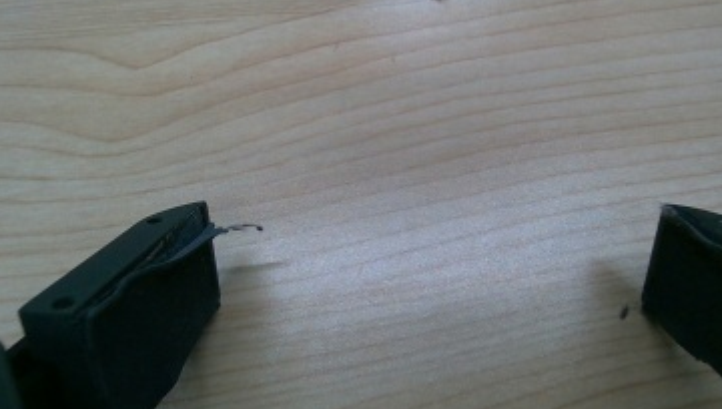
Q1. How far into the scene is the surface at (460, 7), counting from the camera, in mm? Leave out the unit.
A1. 154

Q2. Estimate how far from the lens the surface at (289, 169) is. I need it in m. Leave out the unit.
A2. 0.132

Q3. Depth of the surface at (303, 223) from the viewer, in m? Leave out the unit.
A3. 0.125

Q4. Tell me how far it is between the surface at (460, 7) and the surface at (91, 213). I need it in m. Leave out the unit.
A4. 0.137

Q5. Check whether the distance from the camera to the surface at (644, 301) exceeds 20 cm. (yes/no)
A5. No.

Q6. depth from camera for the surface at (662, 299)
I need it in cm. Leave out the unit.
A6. 8.3

